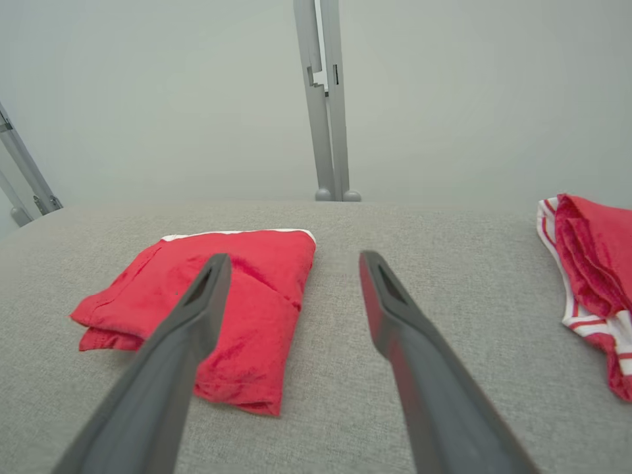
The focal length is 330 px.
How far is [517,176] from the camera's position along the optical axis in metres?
0.649

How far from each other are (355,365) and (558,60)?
591mm

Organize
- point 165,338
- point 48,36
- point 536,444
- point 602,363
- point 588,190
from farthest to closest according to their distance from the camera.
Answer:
point 48,36, point 588,190, point 602,363, point 536,444, point 165,338

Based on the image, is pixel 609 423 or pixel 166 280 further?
pixel 166 280

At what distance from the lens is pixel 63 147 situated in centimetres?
93.2

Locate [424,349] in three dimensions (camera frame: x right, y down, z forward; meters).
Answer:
(0.024, 0.025, 0.074)

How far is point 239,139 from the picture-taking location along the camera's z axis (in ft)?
2.506

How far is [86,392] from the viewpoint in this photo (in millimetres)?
235

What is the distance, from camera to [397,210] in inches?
16.30

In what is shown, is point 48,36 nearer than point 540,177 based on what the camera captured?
No

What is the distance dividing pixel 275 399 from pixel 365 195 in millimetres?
600

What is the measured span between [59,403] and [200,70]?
2.232ft

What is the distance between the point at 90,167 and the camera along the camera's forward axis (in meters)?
0.949

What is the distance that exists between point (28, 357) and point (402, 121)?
2.167ft

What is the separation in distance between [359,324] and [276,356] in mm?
76

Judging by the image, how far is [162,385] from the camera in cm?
6.1

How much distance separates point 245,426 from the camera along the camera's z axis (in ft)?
0.676

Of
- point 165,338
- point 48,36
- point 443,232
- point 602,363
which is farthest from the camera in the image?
point 48,36

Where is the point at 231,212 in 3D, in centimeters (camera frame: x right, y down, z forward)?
(-12.0, -3.5, 45.8)

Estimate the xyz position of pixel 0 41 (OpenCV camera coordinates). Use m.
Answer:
(-0.865, -0.540, 0.772)

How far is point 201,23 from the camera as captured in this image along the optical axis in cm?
63.5

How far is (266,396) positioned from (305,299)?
102 millimetres

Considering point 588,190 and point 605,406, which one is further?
point 588,190
